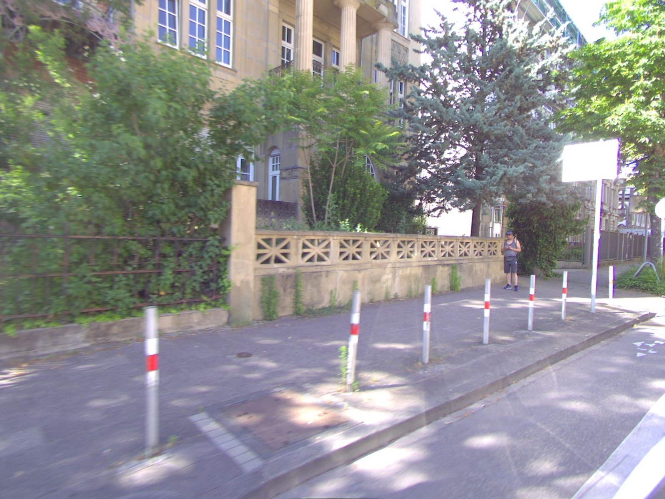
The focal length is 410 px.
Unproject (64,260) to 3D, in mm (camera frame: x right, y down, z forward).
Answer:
(-3012, 117, 4643)

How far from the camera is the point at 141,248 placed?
5.54 meters

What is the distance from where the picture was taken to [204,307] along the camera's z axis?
19.1 feet

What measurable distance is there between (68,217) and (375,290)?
18.0ft

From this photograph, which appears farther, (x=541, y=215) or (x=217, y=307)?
(x=541, y=215)

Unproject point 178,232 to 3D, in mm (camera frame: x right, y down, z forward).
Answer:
(-2091, -223, 5616)

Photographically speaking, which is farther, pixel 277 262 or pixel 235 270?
pixel 277 262

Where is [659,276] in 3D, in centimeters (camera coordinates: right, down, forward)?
(1032, 82, 1298)

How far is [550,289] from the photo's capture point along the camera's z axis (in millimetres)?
11876

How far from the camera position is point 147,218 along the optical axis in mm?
5598

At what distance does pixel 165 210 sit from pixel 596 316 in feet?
26.2

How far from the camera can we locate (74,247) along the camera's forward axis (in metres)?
4.72

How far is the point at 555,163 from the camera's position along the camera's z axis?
10674 mm

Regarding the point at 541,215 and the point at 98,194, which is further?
the point at 541,215

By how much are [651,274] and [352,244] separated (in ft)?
35.8

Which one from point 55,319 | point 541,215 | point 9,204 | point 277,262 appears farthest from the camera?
point 541,215

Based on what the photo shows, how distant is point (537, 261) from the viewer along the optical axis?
15.5m

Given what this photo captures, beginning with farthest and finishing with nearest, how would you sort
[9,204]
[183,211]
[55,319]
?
[9,204] > [183,211] > [55,319]

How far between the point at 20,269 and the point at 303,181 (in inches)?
267

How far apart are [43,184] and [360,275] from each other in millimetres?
5271

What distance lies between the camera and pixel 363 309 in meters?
7.64

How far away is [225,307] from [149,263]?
1184 mm

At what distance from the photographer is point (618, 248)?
26.2 meters
